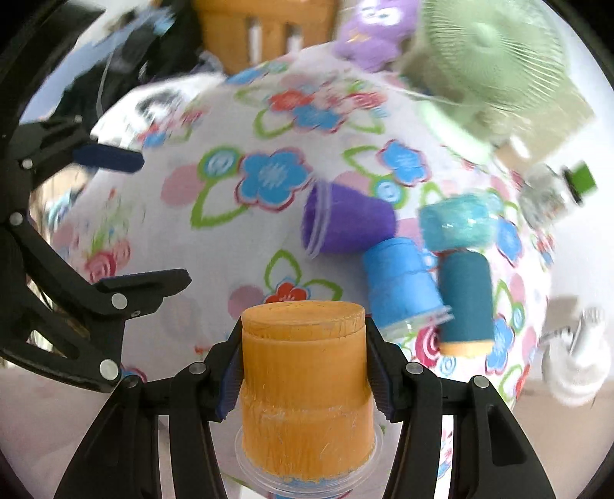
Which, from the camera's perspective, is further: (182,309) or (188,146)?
(188,146)

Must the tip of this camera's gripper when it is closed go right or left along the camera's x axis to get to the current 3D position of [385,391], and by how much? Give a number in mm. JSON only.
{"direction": "right", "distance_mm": 27}

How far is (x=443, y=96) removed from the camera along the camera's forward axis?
338 millimetres

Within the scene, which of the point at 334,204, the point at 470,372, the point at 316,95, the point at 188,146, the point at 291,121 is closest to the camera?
the point at 334,204

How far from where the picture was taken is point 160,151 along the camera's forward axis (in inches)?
9.76

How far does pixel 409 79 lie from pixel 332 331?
56.0cm

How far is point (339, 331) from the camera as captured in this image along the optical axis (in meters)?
0.08

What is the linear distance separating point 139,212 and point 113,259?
0.209 feet

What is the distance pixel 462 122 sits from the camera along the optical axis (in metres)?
0.30

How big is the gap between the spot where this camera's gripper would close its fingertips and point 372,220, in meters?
0.11

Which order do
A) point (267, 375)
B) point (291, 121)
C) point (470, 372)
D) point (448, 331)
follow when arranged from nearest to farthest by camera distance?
1. point (267, 375)
2. point (448, 331)
3. point (470, 372)
4. point (291, 121)

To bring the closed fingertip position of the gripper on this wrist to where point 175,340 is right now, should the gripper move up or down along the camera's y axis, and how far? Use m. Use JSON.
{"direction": "down", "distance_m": 0.039}

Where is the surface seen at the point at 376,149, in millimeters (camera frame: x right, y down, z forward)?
(97, -153, 284)

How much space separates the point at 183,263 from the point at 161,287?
0.13 meters

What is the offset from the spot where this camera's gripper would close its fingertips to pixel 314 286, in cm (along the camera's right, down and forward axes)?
(0.7, -1.4, 9.7)

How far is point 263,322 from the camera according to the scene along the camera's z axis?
84 millimetres

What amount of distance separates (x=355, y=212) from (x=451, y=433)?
289 millimetres

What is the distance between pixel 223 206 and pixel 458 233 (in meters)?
0.25

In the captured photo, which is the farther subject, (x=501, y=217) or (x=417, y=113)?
(x=417, y=113)

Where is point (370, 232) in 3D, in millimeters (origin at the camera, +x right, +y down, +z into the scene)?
(55, -25, 192)

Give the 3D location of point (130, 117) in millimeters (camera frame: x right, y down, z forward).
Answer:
(-383, -319, 337)

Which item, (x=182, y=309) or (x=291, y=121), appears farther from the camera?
(x=291, y=121)

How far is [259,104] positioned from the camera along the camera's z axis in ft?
0.94

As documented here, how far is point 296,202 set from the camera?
0.25 m

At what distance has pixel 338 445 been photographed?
7.3 centimetres

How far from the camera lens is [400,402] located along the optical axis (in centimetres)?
6.2

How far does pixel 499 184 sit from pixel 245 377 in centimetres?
49.0
